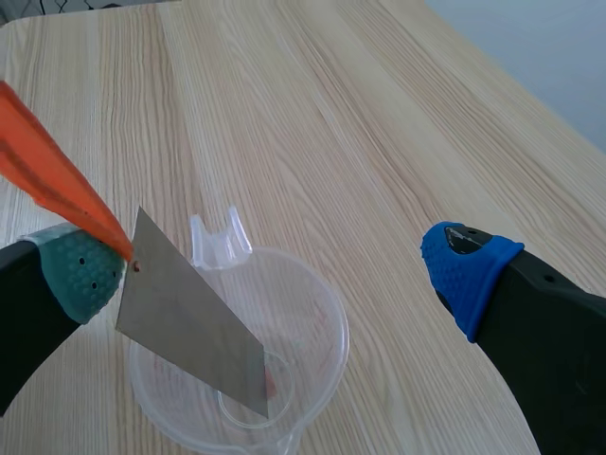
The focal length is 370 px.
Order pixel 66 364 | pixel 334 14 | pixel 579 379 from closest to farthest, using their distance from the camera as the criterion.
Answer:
pixel 579 379
pixel 66 364
pixel 334 14

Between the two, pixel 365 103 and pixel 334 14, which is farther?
pixel 334 14

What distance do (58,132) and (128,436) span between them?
1.032 feet

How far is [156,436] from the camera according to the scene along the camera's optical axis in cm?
21.4

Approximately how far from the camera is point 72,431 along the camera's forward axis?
215 millimetres

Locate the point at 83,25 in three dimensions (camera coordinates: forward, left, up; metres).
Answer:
(0.518, 0.320, 0.284)

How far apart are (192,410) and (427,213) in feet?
0.770

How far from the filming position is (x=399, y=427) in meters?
0.220

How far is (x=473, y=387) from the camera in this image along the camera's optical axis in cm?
23.5

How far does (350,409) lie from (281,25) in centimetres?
51.0

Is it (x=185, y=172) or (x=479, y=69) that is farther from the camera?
(x=479, y=69)

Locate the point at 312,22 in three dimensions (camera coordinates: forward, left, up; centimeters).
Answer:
(54.1, -0.6, 29.9)

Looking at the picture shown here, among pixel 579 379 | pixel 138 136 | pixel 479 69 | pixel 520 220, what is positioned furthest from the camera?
pixel 479 69

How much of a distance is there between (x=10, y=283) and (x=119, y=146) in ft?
1.087

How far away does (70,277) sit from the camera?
0.288ft

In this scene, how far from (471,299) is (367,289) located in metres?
0.183

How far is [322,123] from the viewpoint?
395mm

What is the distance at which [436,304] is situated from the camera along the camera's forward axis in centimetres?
27.0

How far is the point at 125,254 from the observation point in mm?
101

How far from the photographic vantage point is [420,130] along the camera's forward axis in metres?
0.393

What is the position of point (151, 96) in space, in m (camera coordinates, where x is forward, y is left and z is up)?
(0.420, 0.179, 0.147)

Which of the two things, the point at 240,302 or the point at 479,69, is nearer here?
the point at 240,302

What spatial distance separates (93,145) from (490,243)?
0.389 meters
